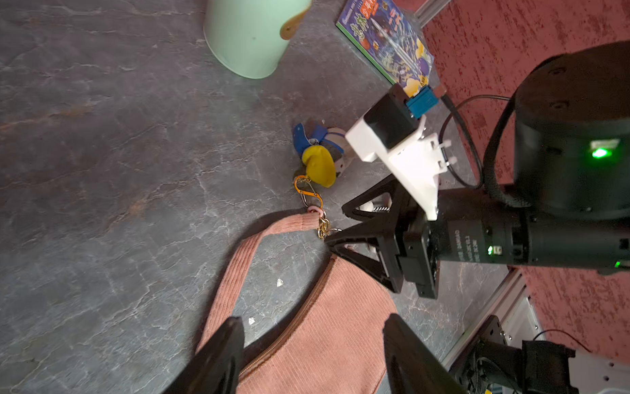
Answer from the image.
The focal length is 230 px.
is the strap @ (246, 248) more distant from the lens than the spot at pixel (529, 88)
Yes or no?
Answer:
yes
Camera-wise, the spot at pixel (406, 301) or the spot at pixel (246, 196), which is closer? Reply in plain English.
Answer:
The spot at pixel (246, 196).
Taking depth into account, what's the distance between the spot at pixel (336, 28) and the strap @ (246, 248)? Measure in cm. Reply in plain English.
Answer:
~42.5 cm
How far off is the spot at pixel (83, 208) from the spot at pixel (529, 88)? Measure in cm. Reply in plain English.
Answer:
It's about 33.7 cm.
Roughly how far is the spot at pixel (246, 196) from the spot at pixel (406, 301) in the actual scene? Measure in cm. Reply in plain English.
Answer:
Somewhere around 30.5 cm.
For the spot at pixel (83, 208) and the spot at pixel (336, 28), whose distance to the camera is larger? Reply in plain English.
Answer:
The spot at pixel (336, 28) lies farther out.
